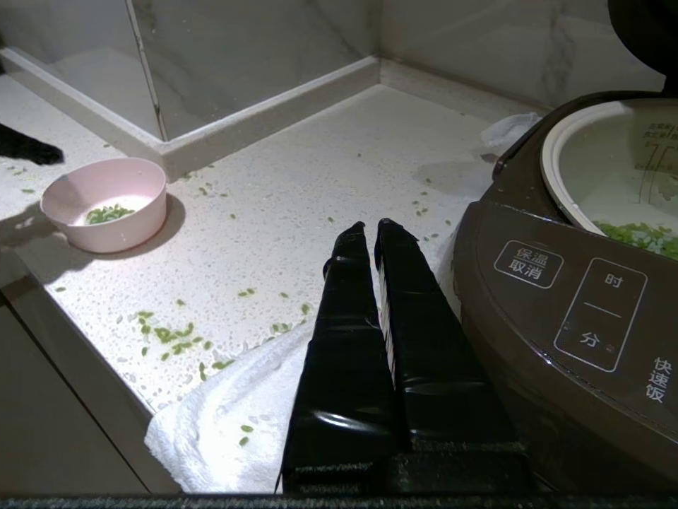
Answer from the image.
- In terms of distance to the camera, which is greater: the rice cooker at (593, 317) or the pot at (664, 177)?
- The pot
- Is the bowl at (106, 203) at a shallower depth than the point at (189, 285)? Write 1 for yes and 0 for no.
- 0
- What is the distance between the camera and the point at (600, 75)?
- Around 56.8 cm
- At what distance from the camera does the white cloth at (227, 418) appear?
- Around 32.8 cm
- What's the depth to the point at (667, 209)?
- Around 37.5 cm
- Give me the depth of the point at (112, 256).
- Around 46.0 cm
